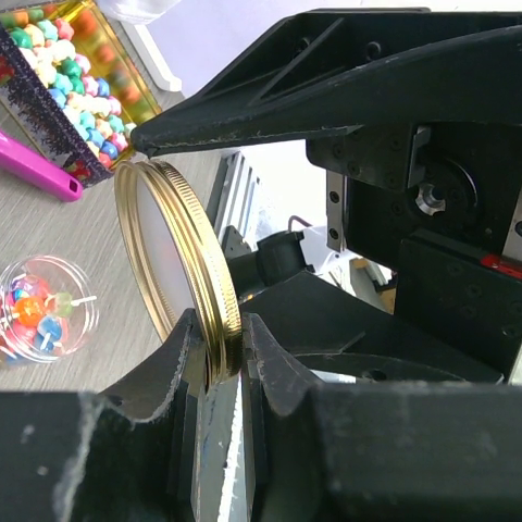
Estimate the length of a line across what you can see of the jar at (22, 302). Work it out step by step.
Physical size ≈ 8.4 cm
Endpoints: (6, 267), (50, 361)
Apparent size = sqrt((50 - 6)^2 + (361 - 267)^2) = 104 px
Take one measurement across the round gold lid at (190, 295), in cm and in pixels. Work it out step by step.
Physical size ≈ 6.9 cm
Endpoints: (140, 162), (222, 379)
Apparent size = sqrt((222 - 140)^2 + (379 - 162)^2) = 232 px
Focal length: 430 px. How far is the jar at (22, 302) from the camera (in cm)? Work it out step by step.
Depth = focal length * physical size / apparent size = 430 * 8.4 / 104 = 34.7 cm
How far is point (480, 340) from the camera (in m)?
0.157
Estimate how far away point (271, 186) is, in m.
0.924
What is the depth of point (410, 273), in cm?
17.0
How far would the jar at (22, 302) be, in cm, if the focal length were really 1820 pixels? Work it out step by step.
Depth = focal length * physical size / apparent size = 1820 * 8.4 / 104 = 147.0 cm
